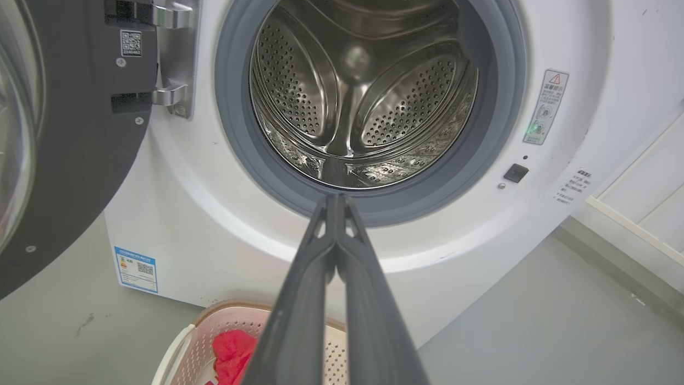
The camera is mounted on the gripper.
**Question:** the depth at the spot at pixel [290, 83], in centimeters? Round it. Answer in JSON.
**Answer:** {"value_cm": 67}

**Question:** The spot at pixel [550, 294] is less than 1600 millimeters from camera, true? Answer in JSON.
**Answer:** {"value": true}

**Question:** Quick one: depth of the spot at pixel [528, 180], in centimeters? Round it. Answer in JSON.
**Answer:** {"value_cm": 35}

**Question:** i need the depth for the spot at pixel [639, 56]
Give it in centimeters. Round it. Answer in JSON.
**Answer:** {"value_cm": 24}

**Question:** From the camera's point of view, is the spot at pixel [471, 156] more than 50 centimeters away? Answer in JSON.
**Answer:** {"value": false}

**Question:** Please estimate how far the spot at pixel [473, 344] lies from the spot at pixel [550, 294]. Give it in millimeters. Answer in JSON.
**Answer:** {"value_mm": 501}

